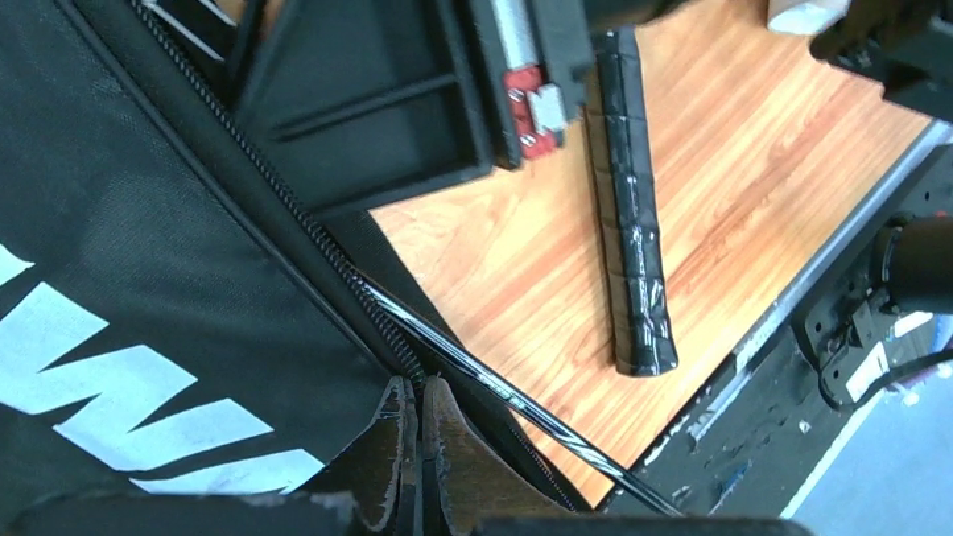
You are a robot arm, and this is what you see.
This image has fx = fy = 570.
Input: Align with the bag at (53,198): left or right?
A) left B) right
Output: A
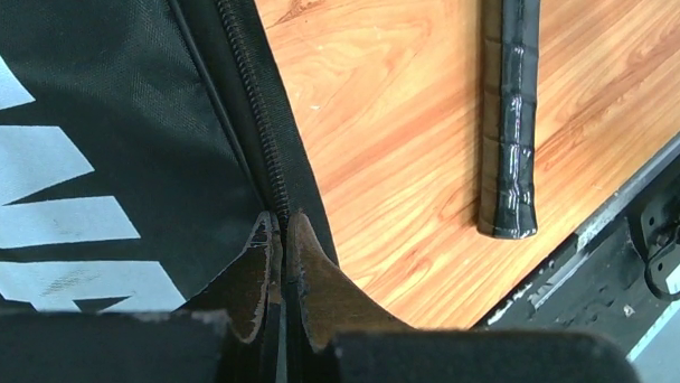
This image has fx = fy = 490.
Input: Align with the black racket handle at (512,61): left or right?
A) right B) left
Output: A
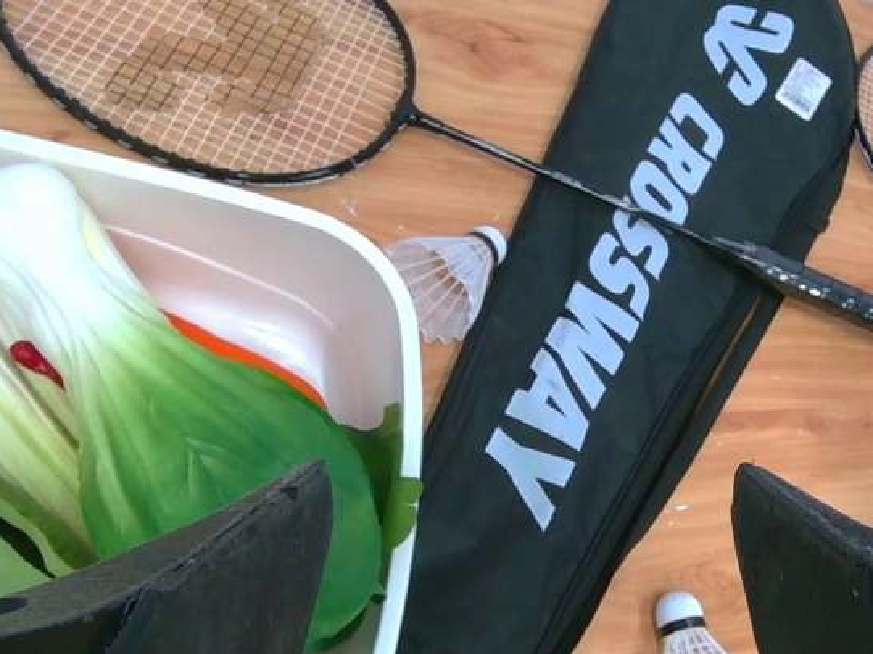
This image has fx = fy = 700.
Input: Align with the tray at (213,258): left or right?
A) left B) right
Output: A
